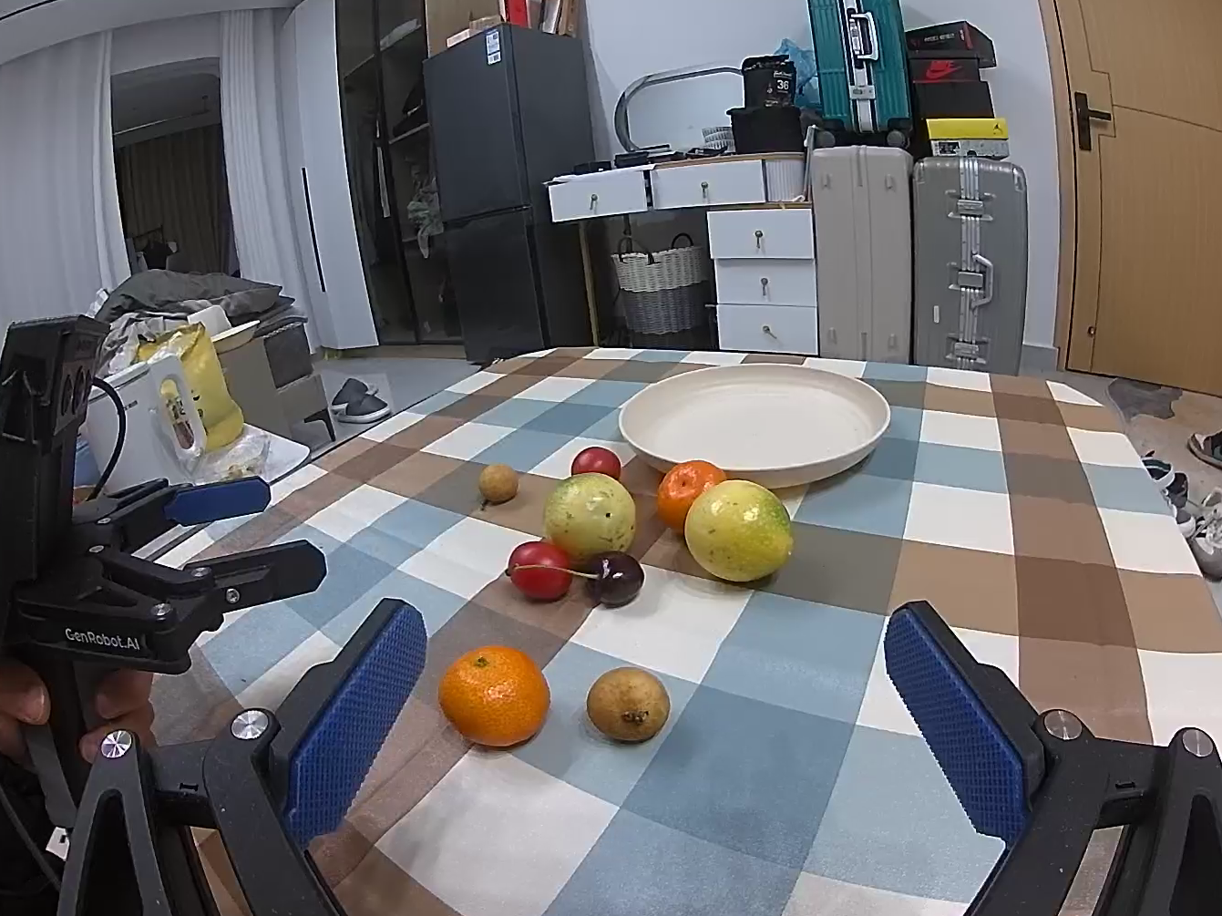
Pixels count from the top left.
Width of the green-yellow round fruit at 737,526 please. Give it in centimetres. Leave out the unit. 4.9
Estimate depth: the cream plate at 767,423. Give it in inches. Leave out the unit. 16.8
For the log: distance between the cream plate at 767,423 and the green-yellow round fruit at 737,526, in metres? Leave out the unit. 0.197
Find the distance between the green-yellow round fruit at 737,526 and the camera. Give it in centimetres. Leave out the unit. 24.5
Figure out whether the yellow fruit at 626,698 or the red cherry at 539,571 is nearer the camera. yellow fruit
